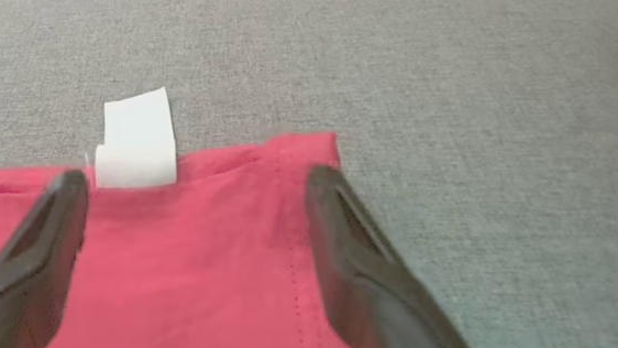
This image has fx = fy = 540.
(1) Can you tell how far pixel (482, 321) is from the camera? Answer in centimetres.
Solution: 15.7 centimetres
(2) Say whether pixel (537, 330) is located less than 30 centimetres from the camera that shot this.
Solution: yep
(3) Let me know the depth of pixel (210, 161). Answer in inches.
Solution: 6.8 inches
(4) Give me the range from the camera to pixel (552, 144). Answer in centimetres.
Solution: 20.0 centimetres
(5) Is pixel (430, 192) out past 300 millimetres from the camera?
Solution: nope
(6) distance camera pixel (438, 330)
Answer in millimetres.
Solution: 78 millimetres
